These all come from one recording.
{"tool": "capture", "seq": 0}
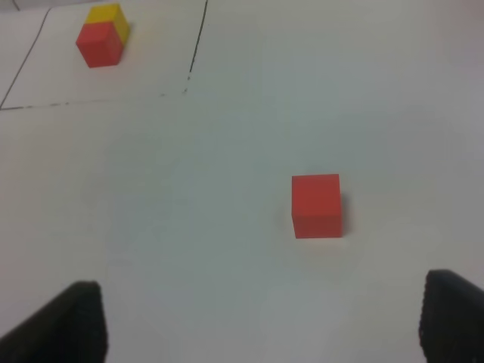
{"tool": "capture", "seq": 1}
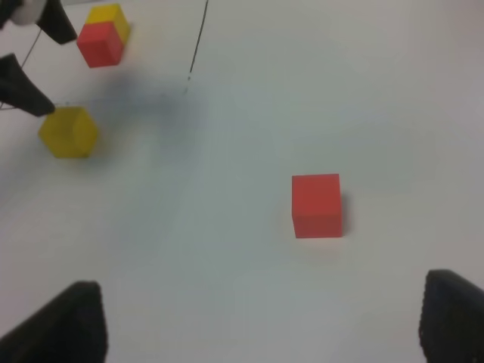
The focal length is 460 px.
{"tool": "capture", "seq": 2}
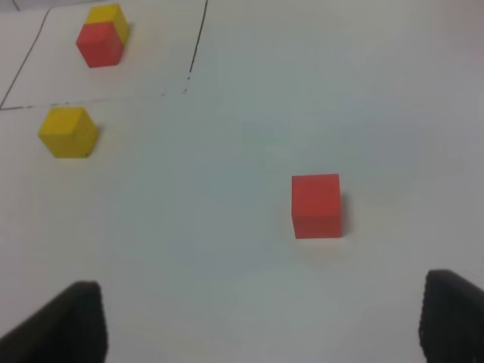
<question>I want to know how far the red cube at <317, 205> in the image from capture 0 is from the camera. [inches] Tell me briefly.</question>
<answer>That's 14.7 inches.</answer>
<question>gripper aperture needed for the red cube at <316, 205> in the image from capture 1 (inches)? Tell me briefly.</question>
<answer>1.6 inches, roughly.</answer>
